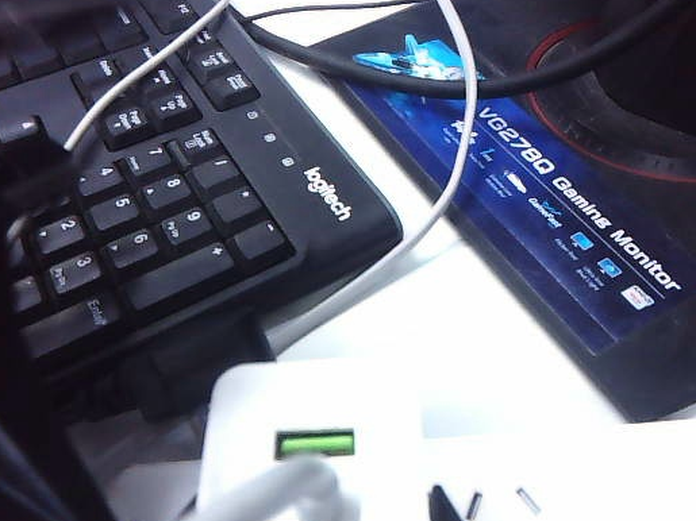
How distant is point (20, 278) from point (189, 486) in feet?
0.301

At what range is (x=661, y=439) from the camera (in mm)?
163

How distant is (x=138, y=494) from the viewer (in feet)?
0.605

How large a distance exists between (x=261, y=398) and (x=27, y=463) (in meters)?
0.053

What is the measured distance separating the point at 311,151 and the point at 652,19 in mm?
133

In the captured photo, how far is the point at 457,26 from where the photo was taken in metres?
0.306

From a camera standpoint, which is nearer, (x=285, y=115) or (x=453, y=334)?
(x=453, y=334)

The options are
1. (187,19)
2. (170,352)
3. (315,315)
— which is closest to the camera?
(170,352)

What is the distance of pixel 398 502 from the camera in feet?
0.289

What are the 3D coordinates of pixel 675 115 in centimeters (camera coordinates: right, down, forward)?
(14.2, -6.3, 26.1)

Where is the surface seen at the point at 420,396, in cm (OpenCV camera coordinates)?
(2.4, 4.5, 20.3)

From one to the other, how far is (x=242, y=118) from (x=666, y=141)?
0.183 m

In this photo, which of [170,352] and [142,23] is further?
[142,23]

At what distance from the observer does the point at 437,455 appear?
16.2 centimetres

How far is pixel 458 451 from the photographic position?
0.162 metres

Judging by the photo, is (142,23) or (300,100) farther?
(142,23)

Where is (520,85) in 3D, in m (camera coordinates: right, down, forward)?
(0.071, -0.071, 0.247)

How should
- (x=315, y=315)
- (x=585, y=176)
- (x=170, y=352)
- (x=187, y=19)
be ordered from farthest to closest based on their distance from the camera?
(x=187, y=19)
(x=585, y=176)
(x=315, y=315)
(x=170, y=352)

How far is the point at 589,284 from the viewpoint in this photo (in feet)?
0.723

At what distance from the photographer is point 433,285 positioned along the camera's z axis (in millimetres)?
232

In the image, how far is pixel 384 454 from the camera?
9.2cm

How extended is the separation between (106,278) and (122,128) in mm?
74

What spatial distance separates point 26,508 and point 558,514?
0.385ft
